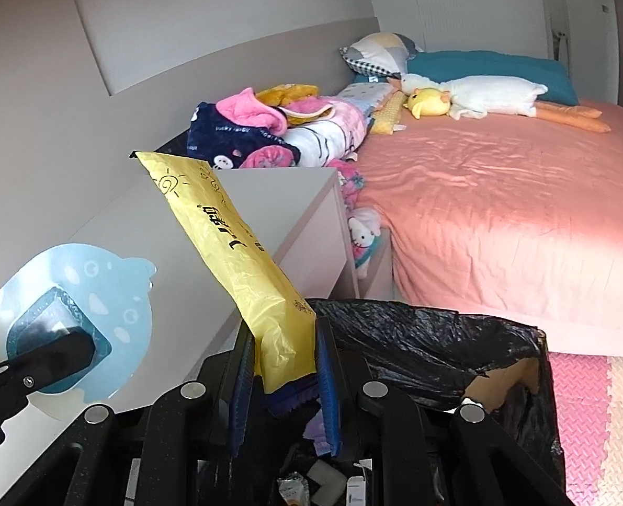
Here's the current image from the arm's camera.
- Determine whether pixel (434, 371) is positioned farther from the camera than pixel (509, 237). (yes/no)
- no
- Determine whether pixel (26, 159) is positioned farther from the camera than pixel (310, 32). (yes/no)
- no
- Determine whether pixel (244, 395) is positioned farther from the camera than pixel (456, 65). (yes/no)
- no
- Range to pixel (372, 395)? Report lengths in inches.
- approximately 3.0 in
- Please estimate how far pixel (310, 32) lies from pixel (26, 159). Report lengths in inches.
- approximately 54.2 in
